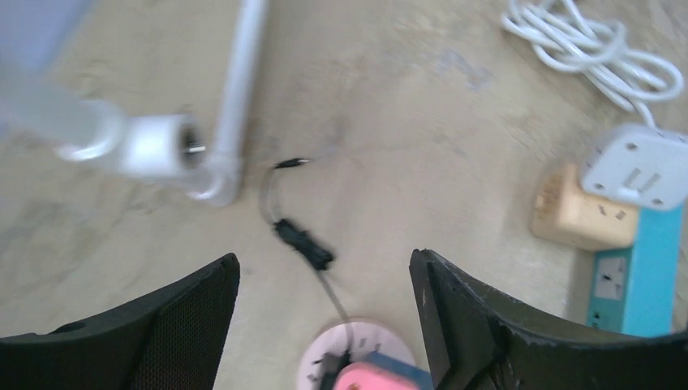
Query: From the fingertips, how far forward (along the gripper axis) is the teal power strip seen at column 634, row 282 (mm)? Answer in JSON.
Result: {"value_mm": 45}
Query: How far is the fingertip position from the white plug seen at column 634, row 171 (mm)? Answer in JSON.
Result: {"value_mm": 229}
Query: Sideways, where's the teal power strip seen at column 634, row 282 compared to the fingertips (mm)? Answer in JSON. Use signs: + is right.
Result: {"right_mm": 224}
